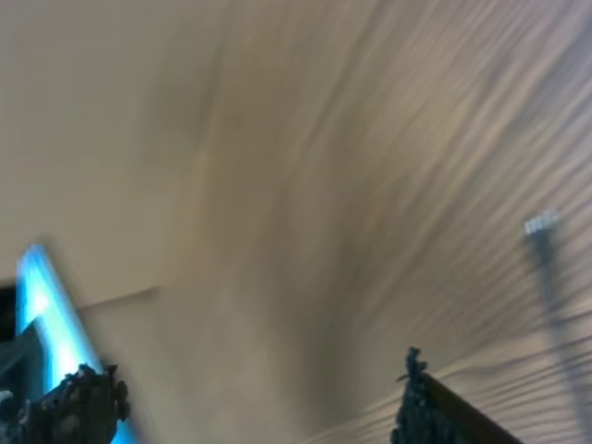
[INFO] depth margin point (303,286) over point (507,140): 20.6 centimetres
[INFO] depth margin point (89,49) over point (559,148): 17.9 centimetres
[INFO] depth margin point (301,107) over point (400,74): 9.6 centimetres
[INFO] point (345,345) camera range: 42.7 centimetres
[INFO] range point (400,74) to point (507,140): 8.5 centimetres
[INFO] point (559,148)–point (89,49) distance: 38.6 centimetres
